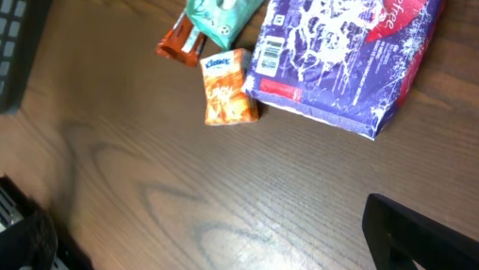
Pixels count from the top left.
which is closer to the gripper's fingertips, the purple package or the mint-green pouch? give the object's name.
purple package
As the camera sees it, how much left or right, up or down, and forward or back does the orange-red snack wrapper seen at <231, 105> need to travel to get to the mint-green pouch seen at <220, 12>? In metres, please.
0.011 left, 0.092 up, 0.001 forward
